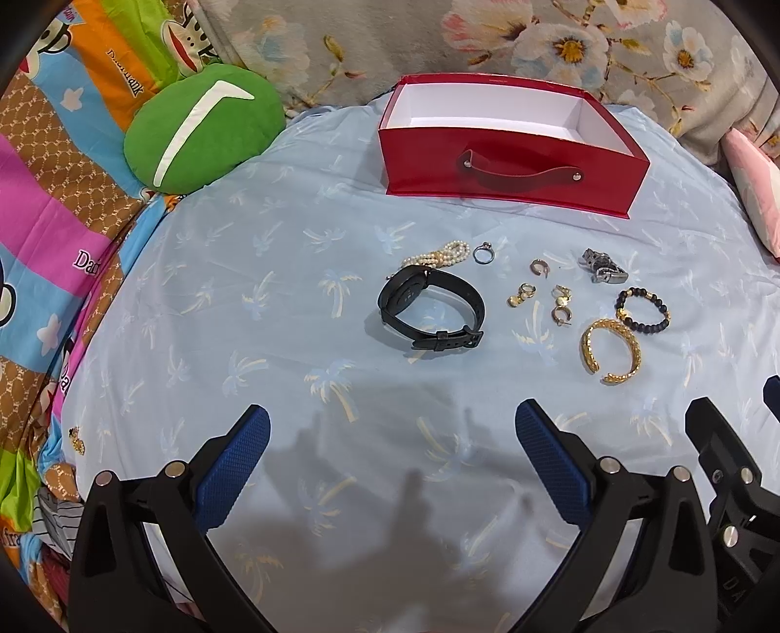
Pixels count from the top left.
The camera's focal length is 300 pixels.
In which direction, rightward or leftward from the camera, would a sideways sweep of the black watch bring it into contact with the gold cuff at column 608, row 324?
Rightward
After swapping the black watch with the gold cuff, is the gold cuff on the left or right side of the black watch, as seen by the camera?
Left
